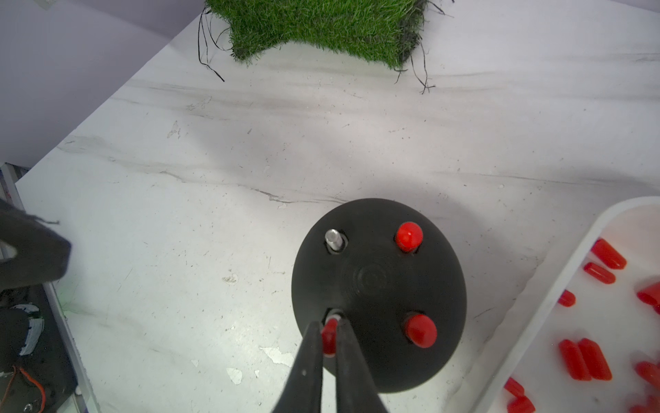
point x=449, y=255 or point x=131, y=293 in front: point x=449, y=255
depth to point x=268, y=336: 0.23m
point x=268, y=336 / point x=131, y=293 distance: 0.18m
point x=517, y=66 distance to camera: 0.28m
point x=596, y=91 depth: 0.25m
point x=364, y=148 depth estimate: 0.28m
